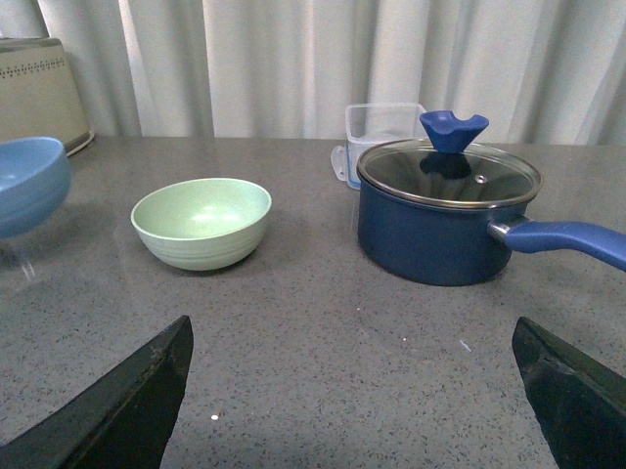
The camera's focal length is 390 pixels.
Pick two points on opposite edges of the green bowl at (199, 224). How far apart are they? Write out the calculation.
Real size ≈ 12.3 cm
Edge pixels: (133, 224), (267, 224)
Size in the image = 267 − 133 = 134 px
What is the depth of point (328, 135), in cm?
76.8
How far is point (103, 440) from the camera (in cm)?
6.4
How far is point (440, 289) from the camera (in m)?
0.36
